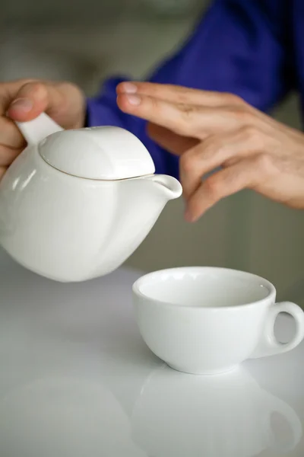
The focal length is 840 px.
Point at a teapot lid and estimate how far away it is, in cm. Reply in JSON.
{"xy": [97, 154], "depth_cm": 56.2}
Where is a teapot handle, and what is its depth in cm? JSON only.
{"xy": [38, 129], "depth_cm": 62.7}
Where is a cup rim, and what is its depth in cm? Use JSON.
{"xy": [201, 269], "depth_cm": 58.5}
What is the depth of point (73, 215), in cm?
56.7
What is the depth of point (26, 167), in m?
0.59
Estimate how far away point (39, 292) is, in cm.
70.0
